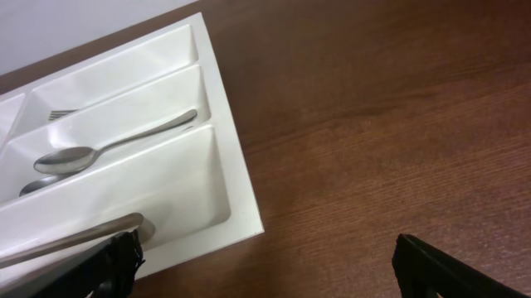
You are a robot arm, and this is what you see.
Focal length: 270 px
hmm, the spoon located at [70, 160]... left of my hand or right?
left

Work out how far the spoon located at [70, 160] is from the camera's viewpoint. In centimetres, please.
30.8 cm

